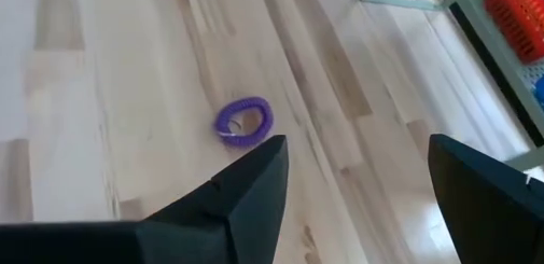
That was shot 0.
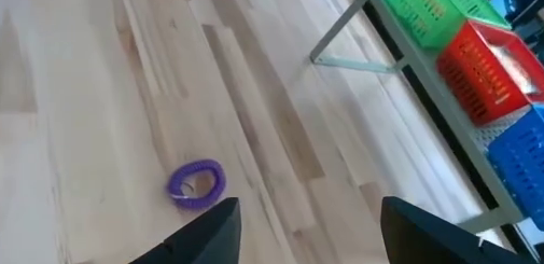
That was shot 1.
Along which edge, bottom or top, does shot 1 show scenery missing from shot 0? Top
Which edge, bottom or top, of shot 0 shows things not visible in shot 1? Bottom
